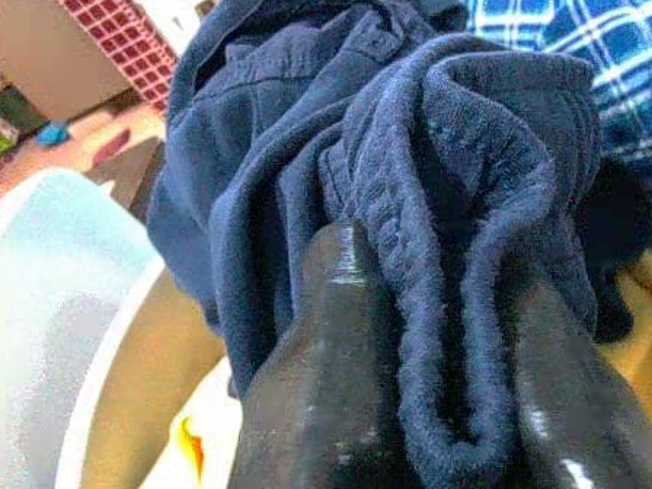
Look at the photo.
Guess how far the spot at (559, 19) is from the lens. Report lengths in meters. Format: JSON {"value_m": 0.190}
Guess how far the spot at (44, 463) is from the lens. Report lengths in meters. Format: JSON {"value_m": 0.331}
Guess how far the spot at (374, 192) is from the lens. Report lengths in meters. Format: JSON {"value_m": 0.080}
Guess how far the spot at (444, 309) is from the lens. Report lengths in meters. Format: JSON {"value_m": 0.066}
